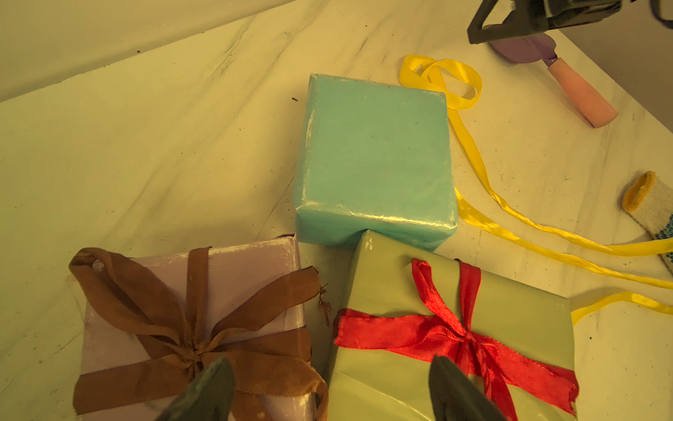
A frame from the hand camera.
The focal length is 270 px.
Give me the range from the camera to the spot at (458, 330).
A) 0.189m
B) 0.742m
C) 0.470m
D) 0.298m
A
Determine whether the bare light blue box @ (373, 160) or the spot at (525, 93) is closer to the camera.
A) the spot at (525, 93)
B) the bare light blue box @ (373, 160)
B
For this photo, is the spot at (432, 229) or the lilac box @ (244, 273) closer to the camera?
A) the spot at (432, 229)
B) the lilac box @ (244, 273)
B
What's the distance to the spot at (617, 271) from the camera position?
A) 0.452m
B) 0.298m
B
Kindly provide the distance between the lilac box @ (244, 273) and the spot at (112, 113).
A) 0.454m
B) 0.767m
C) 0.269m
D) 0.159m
C
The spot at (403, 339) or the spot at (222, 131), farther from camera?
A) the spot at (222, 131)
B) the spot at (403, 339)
A
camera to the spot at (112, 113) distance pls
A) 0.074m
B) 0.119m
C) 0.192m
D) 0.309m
D
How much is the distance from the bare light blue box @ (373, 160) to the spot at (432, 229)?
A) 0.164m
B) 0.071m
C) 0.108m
B
